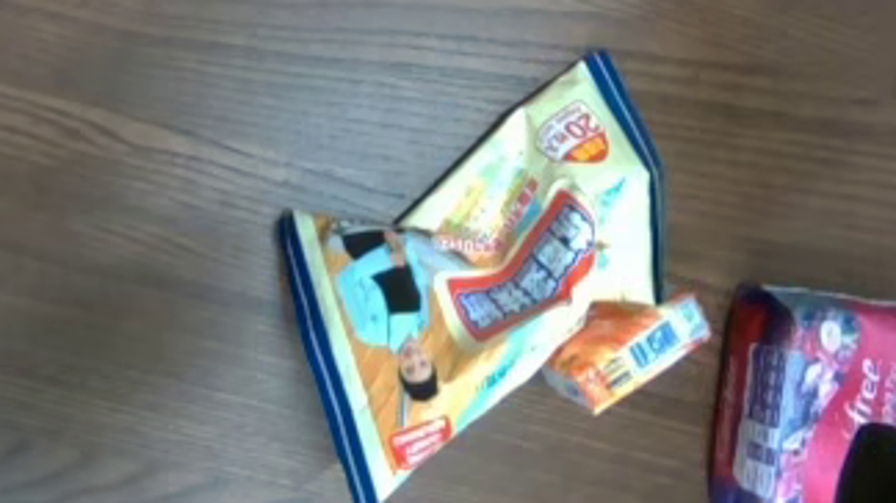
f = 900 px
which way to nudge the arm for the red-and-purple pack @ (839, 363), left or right right
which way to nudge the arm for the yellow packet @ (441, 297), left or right right
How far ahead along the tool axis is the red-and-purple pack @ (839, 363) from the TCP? 28.1 cm
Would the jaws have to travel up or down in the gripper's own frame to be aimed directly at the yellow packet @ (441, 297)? down
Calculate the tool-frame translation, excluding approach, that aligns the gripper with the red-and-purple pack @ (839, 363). 24.1 cm to the right / 21.3 cm down
